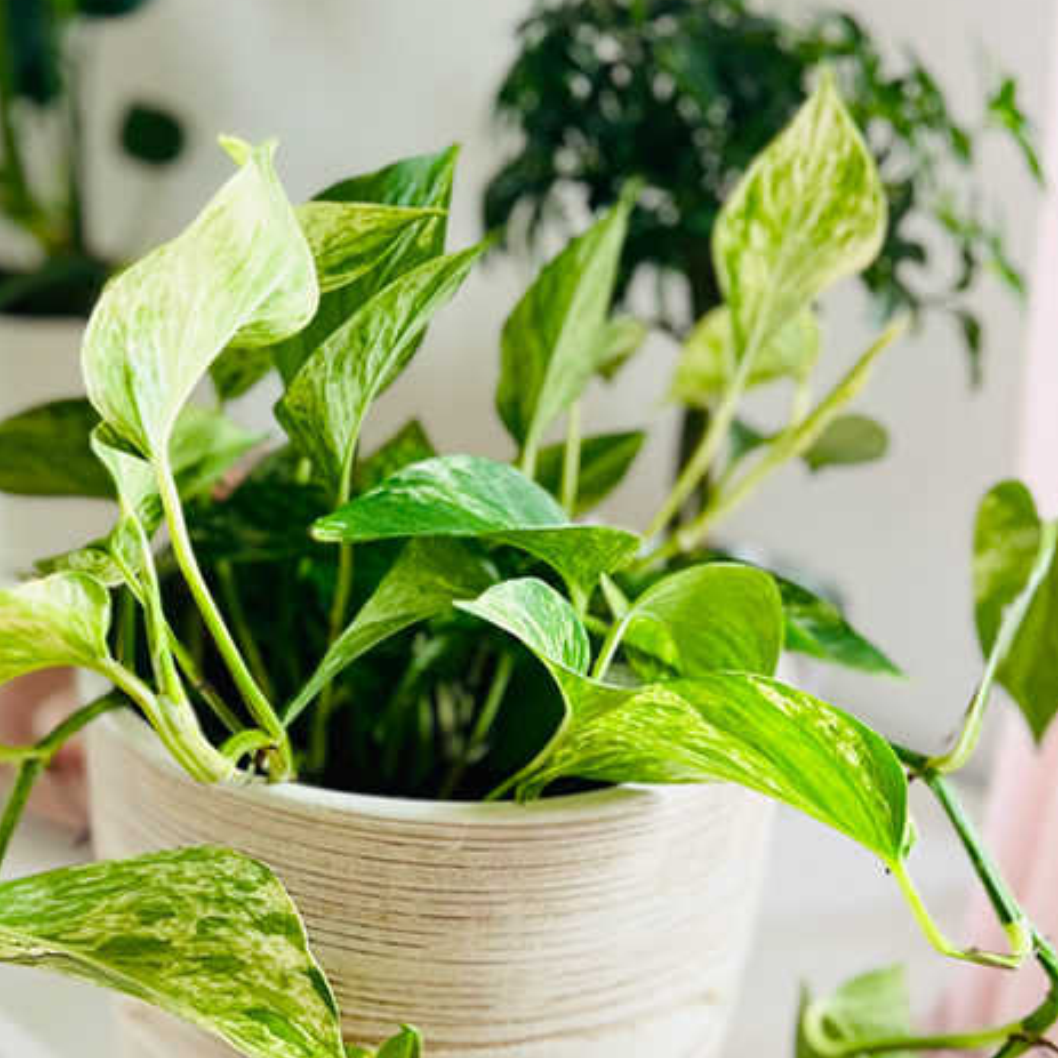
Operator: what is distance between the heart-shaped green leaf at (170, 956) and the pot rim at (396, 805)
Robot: 12 cm.
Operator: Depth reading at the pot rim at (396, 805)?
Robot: 60 cm.
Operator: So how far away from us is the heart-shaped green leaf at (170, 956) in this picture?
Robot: 49 cm.
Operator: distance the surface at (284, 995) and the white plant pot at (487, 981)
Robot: 13 cm.
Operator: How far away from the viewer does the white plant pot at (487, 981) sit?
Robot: 62 cm.
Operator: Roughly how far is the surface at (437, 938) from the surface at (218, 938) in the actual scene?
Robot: 12 cm.
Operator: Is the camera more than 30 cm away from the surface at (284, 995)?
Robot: Yes.
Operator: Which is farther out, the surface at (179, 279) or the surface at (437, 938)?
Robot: The surface at (437, 938).
